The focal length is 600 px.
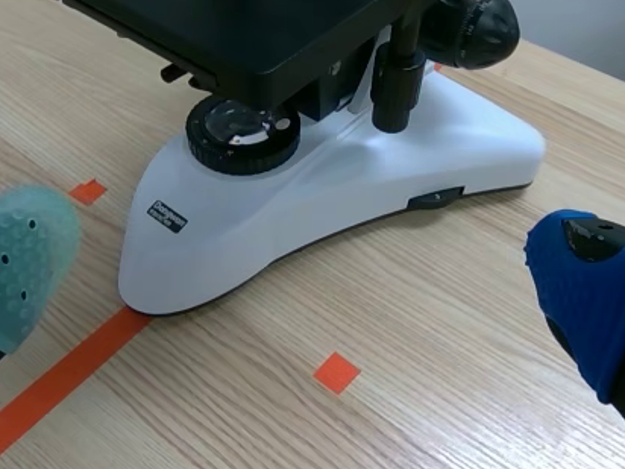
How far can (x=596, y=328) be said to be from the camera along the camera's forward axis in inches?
3.79

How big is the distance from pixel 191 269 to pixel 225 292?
0.03 m

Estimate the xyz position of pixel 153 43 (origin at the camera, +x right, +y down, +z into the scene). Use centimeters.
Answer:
(-6.1, -7.4, 23.0)

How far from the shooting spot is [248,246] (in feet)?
1.10

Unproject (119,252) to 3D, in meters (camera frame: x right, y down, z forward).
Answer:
(-0.122, 0.011, 0.384)

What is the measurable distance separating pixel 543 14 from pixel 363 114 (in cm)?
118.3

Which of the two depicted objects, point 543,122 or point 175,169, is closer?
point 175,169

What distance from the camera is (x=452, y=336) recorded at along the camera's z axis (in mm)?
352

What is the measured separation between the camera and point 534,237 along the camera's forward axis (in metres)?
0.12

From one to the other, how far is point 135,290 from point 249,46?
0.17 metres

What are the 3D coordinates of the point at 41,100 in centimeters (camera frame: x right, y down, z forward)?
(-21.4, -10.6, 47.6)

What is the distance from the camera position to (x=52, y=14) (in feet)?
1.82

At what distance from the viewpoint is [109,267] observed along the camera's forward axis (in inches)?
14.82

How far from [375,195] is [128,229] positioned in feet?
0.48

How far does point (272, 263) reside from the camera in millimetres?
381

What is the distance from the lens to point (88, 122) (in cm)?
46.2

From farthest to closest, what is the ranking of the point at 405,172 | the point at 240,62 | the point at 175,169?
the point at 405,172 > the point at 175,169 > the point at 240,62

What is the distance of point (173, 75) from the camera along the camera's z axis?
27.5 cm

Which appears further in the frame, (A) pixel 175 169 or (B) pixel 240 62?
(A) pixel 175 169

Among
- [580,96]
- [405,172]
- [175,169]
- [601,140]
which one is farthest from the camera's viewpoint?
[580,96]

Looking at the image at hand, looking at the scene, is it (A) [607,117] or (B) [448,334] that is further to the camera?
(A) [607,117]

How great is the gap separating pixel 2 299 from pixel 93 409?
0.24 meters

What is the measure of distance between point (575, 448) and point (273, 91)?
0.809 ft
